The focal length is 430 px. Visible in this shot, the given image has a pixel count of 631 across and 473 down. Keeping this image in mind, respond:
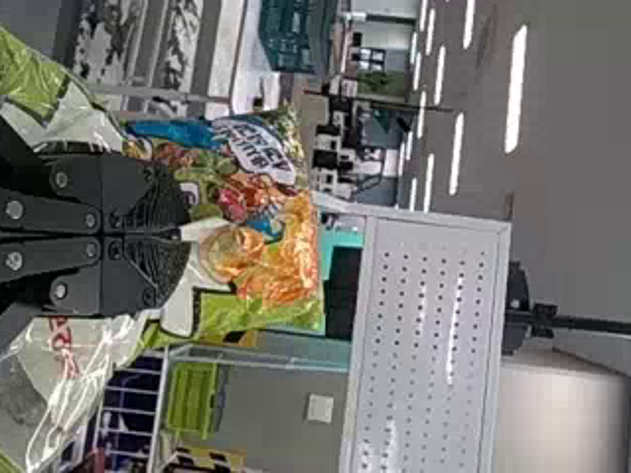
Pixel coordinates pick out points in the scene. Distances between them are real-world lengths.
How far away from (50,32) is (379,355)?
182.9 cm

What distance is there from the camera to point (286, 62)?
1.837 metres

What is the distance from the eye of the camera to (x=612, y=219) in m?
2.387

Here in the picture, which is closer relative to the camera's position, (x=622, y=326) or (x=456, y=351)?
(x=456, y=351)

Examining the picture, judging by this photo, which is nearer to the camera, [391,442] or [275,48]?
[391,442]

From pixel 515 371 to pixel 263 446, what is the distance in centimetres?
132.6

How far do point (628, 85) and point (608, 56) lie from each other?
1.265ft

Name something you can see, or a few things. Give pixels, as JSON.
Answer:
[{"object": "green snack bag", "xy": [257, 237]}]

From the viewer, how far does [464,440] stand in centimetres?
53.8

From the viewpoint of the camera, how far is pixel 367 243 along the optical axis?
1.841ft

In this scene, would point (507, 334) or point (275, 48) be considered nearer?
point (507, 334)

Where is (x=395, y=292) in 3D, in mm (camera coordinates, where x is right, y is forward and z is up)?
(105, 554, -73)

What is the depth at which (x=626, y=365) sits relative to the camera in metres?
2.086

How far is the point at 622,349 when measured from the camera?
2.129 meters

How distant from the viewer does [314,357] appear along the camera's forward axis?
87.16 inches

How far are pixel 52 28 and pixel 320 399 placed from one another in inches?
78.38

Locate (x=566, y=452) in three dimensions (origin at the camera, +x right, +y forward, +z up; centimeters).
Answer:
(123.7, 203.5, -106.4)

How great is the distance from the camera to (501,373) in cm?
209.6
